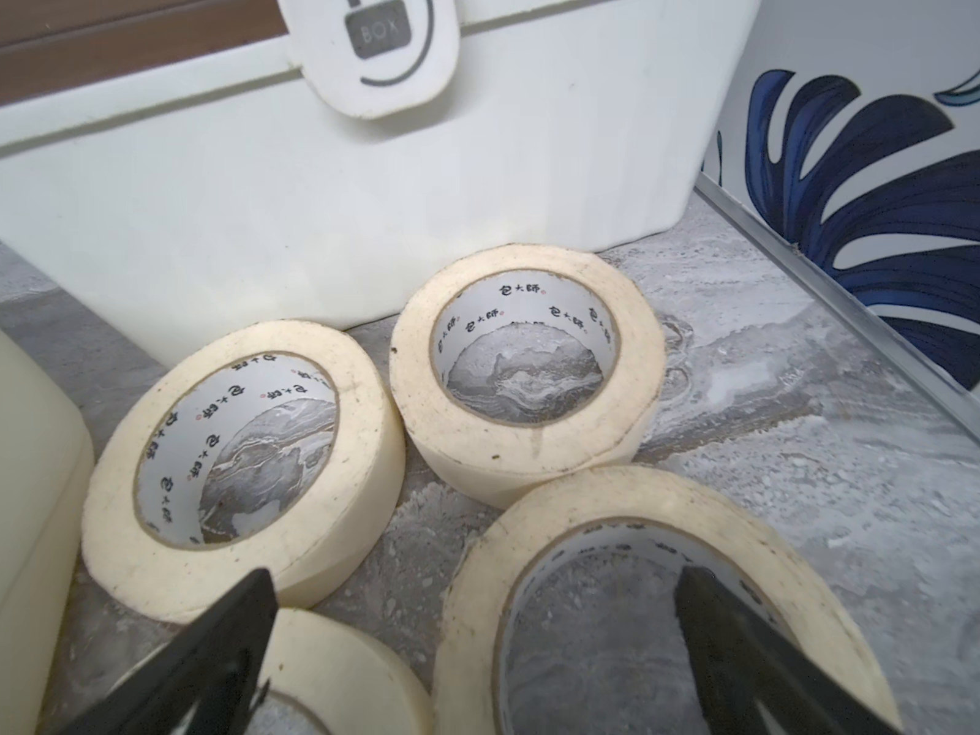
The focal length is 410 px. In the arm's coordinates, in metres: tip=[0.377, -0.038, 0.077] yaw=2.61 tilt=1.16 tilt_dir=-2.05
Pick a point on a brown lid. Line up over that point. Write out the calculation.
Brown lid: at (97, 52)
Spot straight below the gripper: (493, 618)
Gap right in the picture ~ -0.108 m
Gap up in the picture ~ 0.120 m
Picture right, in the arm's axes = (cos(yaw), sin(yaw)) = (cos(2.61), sin(2.61)) = (-0.862, 0.507)
Picture up, in the arm's axes = (-sin(yaw), cos(yaw)) = (-0.507, -0.862)
Move = gap right * picture right + gap up * picture up = -0.108 * (-0.862, 0.507) + 0.120 * (-0.507, -0.862) = (0.032, -0.158) m
Goal = tip + move = (0.377, -0.038) + (0.032, -0.158) = (0.409, -0.196) m
Distance to move = sqrt(0.032**2 + (-0.158)**2) = 0.161 m
Lined up before moving (within 0.02 m)? 0.161 >= 0.02, so no
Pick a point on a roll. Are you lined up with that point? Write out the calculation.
Roll: at (613, 502)
Spot straight below the gripper: (493, 618)
Gap right in the picture ~ 0.039 m
Gap up in the picture ~ 0.030 m
Picture right, in the arm's axes = (cos(yaw), sin(yaw)) = (cos(2.61), sin(2.61)) = (-0.862, 0.507)
Picture up, in the arm's axes = (-sin(yaw), cos(yaw)) = (-0.507, -0.862)
Move = gap right * picture right + gap up * picture up = 0.039 * (-0.862, 0.507) + 0.030 * (-0.507, -0.862) = (-0.049, -0.006) m
Goal = tip + move = (0.377, -0.038) + (-0.049, -0.006) = (0.328, -0.044) m
Distance to move = sqrt((-0.049)**2 + (-0.006)**2) = 0.049 m
Lined up (within 0.02 m)? 0.049 >= 0.02, so no
